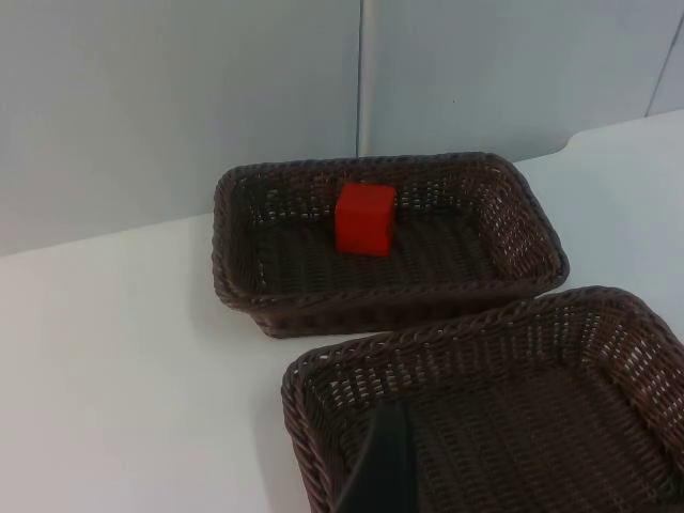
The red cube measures 2.0 in across.
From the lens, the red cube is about 23.1 in away.
